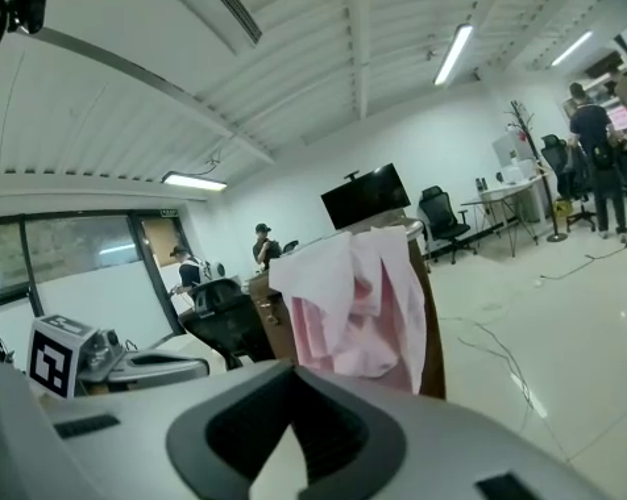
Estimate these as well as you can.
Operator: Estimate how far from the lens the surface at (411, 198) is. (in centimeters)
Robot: About 322.3 cm
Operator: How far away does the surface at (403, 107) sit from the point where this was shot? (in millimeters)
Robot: About 3002 mm
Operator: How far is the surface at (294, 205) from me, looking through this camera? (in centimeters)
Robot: About 363.3 cm
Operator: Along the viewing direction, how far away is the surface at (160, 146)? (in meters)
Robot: About 1.904 m
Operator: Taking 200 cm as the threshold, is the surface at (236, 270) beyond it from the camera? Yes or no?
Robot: Yes
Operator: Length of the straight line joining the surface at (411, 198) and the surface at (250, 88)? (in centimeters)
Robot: About 287.6 cm
